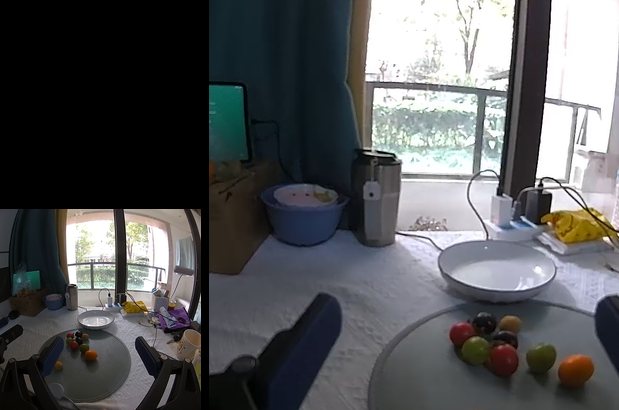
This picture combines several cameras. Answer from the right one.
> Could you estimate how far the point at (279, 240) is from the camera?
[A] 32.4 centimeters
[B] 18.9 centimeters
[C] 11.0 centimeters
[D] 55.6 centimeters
D
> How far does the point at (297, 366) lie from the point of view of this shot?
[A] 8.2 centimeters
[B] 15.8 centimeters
A
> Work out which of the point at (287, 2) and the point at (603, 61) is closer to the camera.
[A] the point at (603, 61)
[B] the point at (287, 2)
B
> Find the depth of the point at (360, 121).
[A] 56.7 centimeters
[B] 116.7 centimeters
A
